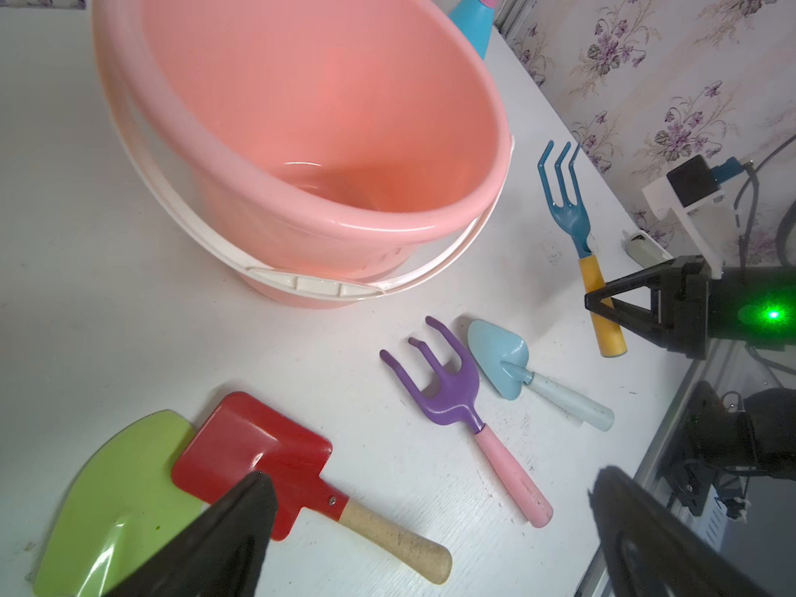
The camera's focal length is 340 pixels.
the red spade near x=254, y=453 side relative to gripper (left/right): Left.
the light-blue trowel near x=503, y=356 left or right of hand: Right.
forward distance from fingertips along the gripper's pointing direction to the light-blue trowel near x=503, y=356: 24.3 cm.
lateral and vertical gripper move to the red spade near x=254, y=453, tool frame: Left: 13.3 cm / down: 12.0 cm.
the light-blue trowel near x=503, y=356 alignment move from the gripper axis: Right: 7.5 cm / down: 14.0 cm.
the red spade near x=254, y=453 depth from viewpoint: 24.4 cm.
